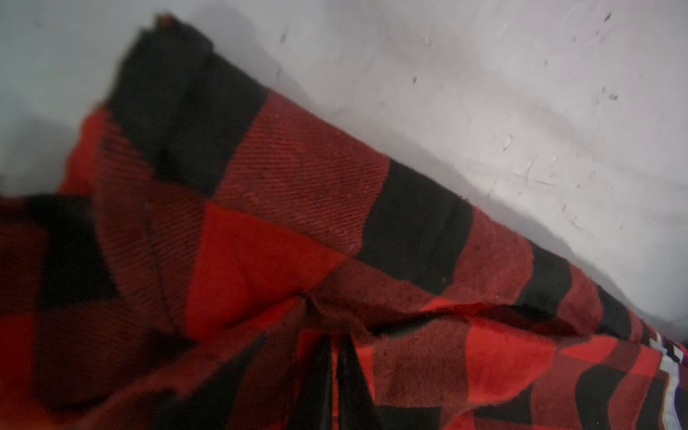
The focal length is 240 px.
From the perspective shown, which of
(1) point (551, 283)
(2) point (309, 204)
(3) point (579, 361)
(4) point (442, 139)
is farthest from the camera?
(3) point (579, 361)

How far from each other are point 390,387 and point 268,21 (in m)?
0.118

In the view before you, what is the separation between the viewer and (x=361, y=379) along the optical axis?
70mm

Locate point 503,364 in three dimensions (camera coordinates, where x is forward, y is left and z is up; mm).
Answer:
(109, -75, -65)

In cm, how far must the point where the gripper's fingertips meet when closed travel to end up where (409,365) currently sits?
2.8

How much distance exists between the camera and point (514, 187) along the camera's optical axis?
10.7cm

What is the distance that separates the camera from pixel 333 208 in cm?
6.5

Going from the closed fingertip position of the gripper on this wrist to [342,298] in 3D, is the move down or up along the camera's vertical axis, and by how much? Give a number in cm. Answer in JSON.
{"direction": "up", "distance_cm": 2.4}

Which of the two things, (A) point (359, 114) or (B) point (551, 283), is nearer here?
(A) point (359, 114)

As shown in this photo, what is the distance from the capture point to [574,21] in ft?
0.297

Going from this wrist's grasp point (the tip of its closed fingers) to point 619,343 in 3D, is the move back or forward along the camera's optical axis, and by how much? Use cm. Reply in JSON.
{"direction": "forward", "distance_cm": 4.8}

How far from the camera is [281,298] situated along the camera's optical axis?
0.246 feet

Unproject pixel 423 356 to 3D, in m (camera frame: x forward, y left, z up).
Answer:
(0.095, -0.033, -0.053)

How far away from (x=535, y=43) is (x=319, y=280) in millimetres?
110

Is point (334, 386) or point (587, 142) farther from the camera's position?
point (587, 142)

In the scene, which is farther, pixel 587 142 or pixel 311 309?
pixel 587 142

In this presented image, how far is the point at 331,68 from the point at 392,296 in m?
0.071

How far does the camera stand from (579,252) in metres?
0.142

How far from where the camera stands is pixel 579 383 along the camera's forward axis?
0.477 feet

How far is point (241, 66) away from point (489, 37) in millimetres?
80

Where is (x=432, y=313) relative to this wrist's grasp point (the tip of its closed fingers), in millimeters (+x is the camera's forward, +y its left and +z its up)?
(2, -38, 13)

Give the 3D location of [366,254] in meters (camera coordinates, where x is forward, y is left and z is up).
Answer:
(0.073, -0.008, -0.012)

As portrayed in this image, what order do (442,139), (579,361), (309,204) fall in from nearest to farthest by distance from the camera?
1. (309,204)
2. (442,139)
3. (579,361)

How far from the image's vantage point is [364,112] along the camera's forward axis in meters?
0.075

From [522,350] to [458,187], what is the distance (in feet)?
0.264

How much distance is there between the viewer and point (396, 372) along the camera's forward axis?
0.092 m

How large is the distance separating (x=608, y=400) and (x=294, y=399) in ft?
0.692
